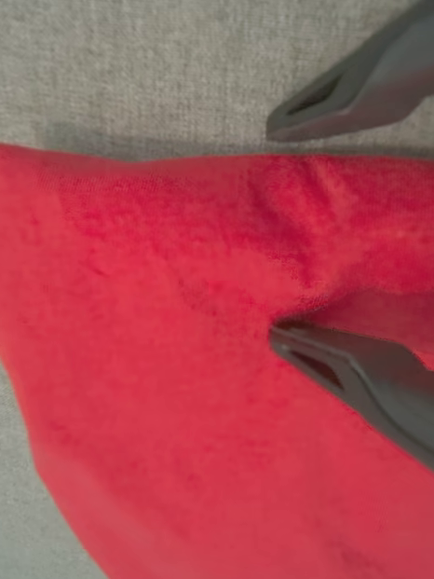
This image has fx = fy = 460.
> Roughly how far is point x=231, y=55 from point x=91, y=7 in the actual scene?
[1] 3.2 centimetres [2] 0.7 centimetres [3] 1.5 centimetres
[1]
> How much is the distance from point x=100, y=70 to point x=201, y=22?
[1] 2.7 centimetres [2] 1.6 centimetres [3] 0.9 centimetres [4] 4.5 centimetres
[1]
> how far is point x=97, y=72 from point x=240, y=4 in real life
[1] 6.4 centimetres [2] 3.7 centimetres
[2]
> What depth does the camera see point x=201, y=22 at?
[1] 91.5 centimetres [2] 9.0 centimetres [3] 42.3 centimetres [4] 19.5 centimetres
[2]
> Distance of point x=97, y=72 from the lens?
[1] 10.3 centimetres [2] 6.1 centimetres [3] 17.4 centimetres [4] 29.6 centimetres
[1]
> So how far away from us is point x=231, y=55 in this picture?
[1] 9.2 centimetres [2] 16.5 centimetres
[1]
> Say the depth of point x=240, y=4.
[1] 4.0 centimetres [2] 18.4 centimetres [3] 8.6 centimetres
[3]
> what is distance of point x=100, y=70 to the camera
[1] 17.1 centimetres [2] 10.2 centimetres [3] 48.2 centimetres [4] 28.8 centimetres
[2]
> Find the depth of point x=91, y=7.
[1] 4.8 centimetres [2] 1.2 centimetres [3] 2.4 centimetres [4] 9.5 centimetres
[4]
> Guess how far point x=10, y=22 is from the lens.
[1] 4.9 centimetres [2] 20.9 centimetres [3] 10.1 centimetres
[3]
